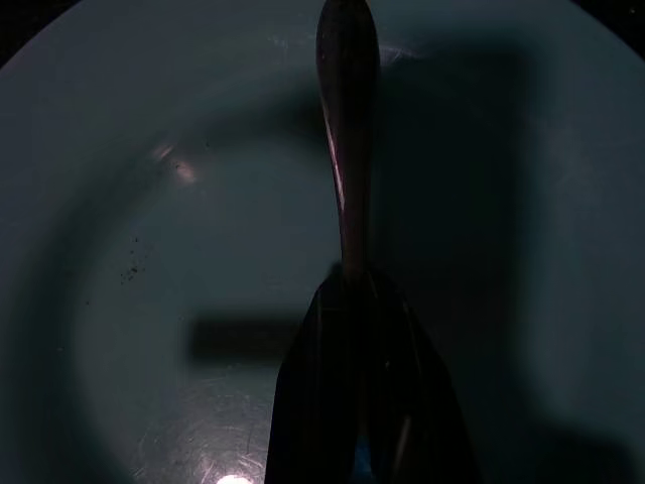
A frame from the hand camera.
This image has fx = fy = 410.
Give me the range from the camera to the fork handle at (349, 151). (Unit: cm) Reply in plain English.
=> Relative to the camera, the fork handle at (349, 151) sits at a depth of 8 cm.
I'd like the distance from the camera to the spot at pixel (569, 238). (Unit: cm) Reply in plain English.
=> The distance from the camera to the spot at pixel (569, 238) is 11 cm.
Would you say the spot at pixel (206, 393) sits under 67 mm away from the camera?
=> no
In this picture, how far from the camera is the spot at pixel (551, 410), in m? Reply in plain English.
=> In camera coordinates, the spot at pixel (551, 410) has a depth of 0.09 m.
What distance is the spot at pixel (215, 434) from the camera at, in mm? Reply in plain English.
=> The spot at pixel (215, 434) sits 99 mm from the camera.
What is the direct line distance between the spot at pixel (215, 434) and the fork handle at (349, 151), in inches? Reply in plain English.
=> The distance of the spot at pixel (215, 434) from the fork handle at (349, 151) is about 3 in.
